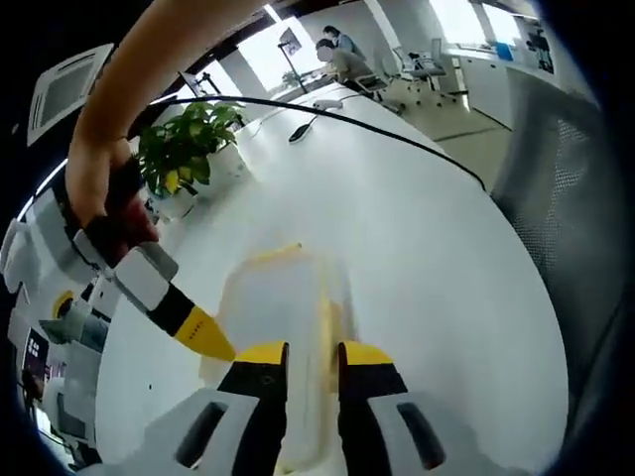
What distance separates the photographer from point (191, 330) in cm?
10.2

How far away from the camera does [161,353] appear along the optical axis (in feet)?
0.910

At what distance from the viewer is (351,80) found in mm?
1841

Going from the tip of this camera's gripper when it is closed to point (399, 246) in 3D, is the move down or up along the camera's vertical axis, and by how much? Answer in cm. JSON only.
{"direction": "up", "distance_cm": 4.9}

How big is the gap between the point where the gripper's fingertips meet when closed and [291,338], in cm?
9.7

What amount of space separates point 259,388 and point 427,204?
259 millimetres

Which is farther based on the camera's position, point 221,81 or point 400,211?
point 221,81

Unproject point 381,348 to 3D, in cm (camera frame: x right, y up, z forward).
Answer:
(6.0, -9.1, 16.3)

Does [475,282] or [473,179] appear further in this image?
[473,179]

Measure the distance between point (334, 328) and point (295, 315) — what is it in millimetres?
51

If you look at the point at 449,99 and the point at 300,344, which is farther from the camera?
the point at 449,99

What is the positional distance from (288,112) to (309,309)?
1.229 m

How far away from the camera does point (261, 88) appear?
139.58 inches

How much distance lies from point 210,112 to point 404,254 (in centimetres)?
61.8

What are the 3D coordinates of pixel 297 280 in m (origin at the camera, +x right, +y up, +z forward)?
(-0.020, -0.042, 0.254)

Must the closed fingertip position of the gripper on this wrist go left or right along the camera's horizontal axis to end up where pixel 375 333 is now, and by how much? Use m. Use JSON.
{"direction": "right", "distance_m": 0.059}

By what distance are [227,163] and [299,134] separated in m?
0.239

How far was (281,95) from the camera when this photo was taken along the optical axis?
135.30 inches

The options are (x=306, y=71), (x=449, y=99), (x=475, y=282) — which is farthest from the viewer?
(x=306, y=71)

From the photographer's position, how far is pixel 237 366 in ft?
0.251

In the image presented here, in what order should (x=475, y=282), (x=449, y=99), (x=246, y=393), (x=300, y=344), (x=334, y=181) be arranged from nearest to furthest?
(x=246, y=393), (x=475, y=282), (x=300, y=344), (x=334, y=181), (x=449, y=99)

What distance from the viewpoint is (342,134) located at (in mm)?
483

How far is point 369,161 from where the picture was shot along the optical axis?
13.83 inches

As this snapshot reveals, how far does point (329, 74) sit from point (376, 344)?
159.17 inches

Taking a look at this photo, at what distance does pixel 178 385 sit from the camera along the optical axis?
21.9 centimetres

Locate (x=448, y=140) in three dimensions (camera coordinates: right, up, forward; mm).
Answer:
(1299, 1011, 1523)

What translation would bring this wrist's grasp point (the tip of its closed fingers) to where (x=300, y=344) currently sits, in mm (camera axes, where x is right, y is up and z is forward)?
(-11, -50, 72)
